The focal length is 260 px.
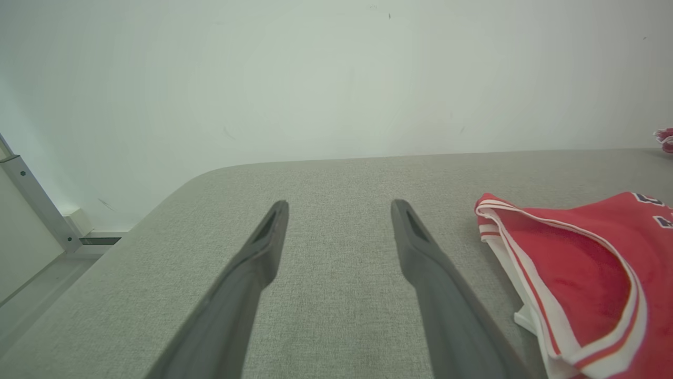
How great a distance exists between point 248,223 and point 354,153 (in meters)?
0.414

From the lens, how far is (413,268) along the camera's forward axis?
8.5 cm

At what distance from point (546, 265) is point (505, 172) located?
223 mm

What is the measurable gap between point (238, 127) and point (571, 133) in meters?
0.842

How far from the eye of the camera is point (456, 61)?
0.565 m

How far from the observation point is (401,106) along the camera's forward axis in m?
0.615

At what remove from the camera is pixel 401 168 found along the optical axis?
1.386 feet

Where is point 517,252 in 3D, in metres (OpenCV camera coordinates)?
(0.156, 0.045, 0.219)

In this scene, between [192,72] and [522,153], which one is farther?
[192,72]

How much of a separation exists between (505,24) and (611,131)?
40.3cm

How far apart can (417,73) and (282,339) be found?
597 millimetres

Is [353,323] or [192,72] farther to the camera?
[192,72]

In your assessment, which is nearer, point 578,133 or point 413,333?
point 413,333

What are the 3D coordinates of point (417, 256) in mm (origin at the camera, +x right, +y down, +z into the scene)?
(26, 18, 82)

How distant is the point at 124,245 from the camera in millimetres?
322

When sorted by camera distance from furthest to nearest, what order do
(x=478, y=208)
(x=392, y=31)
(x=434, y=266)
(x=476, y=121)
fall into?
(x=476, y=121) → (x=392, y=31) → (x=478, y=208) → (x=434, y=266)

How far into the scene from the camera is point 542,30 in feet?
1.729

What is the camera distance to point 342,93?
60.5cm

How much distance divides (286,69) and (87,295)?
539 mm

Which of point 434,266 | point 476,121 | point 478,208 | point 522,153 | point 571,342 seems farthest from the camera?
point 476,121

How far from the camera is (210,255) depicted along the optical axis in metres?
0.283

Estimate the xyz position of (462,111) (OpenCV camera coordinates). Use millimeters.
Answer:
(303, -217, 615)

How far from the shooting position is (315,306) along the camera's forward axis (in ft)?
0.720
